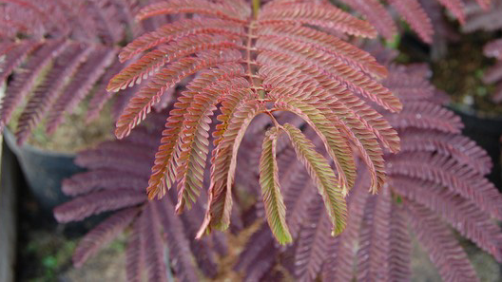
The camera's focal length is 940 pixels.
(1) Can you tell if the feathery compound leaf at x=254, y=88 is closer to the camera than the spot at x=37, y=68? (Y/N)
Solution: Y
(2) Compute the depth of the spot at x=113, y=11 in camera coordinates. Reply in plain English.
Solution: In this image, the depth of the spot at x=113, y=11 is roughly 70.6 centimeters.
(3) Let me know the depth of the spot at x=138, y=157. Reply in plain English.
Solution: The distance from the camera to the spot at x=138, y=157 is 72.0 centimeters.
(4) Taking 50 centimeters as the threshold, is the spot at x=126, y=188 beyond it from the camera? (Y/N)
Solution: Y
